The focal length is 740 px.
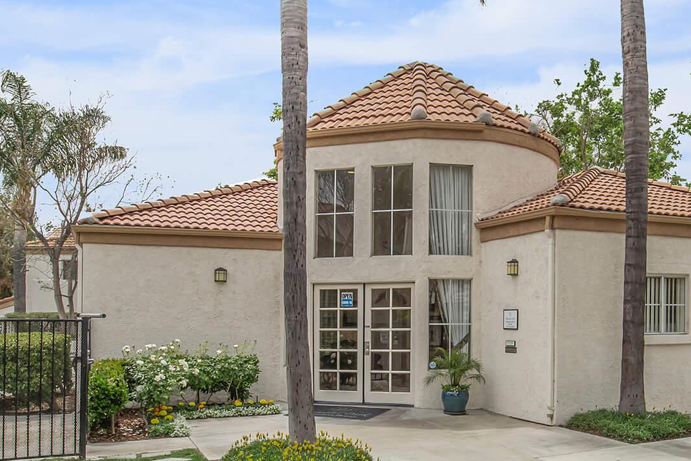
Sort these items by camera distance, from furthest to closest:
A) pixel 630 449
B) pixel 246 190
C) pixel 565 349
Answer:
pixel 246 190
pixel 565 349
pixel 630 449

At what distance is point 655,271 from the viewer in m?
12.1

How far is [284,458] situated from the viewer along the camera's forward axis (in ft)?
27.4

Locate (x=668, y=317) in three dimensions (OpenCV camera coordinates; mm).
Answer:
(5681, 1510, 12226)

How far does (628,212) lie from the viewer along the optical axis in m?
10.8

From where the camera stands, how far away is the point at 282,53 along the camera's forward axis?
9.38m

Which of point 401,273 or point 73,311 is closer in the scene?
point 401,273

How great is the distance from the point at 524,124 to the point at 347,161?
3.50 meters

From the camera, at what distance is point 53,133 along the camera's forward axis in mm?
28682

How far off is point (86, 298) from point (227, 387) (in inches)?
119

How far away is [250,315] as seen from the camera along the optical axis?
582 inches

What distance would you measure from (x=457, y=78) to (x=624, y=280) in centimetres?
656

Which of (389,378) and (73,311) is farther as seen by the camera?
(73,311)

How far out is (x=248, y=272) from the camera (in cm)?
1487

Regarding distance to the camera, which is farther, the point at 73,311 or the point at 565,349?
the point at 73,311

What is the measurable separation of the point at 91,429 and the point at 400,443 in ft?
15.7

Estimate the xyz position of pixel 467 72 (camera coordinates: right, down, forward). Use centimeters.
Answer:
(285, -357, 1694)

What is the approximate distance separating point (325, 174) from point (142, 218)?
11.7 feet

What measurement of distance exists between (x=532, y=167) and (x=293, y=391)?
747cm

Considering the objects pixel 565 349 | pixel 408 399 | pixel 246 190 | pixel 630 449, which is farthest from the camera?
pixel 246 190

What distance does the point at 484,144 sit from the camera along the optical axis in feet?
45.1

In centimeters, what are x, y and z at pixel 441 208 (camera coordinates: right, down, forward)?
(185, -40, 1384)

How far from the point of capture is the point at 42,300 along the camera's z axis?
44.1 metres
